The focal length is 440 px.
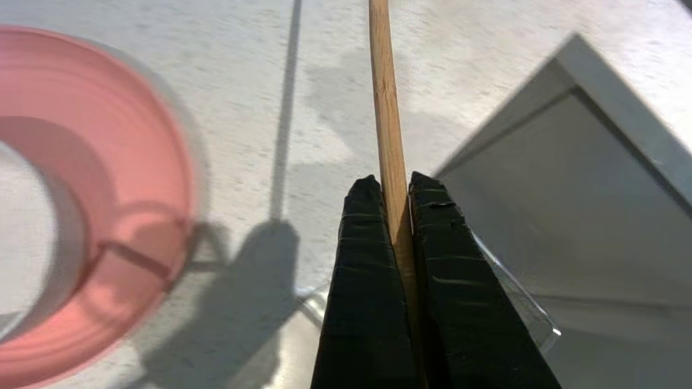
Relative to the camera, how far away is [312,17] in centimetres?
33.1

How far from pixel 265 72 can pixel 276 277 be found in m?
0.144

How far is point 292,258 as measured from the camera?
28.7 centimetres

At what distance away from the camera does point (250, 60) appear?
31.7 cm

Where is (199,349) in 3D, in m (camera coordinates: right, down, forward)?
(-0.091, 0.097, 0.270)

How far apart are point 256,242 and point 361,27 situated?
179mm

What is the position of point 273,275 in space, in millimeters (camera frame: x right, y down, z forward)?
(-47, 53, 283)

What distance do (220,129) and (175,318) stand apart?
0.127m

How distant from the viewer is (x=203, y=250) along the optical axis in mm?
283

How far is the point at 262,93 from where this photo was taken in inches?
12.29

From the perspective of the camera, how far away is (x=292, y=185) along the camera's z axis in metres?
0.299

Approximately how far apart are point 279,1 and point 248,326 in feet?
0.768

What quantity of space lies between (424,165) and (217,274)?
0.160m

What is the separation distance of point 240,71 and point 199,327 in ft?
0.577

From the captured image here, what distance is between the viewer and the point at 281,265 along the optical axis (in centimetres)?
28.5

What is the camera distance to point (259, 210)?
0.292m

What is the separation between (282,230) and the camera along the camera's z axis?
0.291 meters

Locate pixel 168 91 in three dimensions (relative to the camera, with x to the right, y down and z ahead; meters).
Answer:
(-0.121, -0.070, 0.304)
